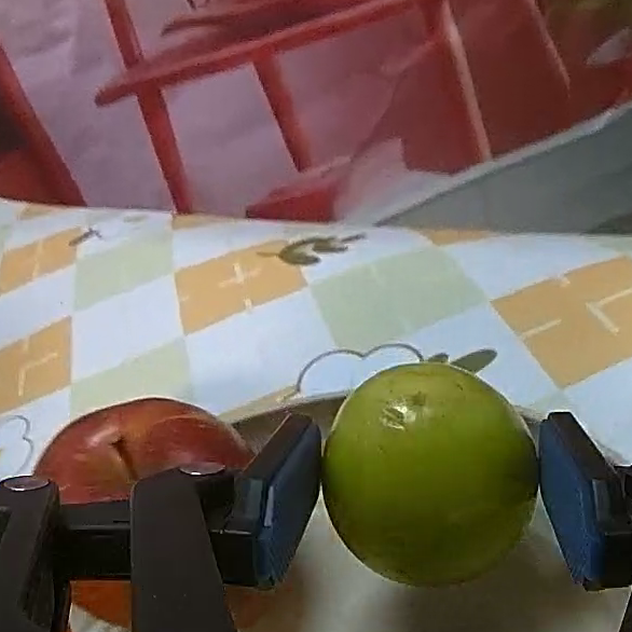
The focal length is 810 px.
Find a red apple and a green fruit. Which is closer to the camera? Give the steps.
Red apple: at (128, 441), depth ~ 17.7 cm
Green fruit: at (427, 456), depth ~ 13.2 cm
Compare the depths: 13.2 < 17.7
Closer: green fruit
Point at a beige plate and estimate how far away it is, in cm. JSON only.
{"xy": [332, 606], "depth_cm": 18.9}
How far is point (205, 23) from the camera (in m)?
0.74
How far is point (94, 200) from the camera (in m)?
0.79
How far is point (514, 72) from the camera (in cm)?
86.2
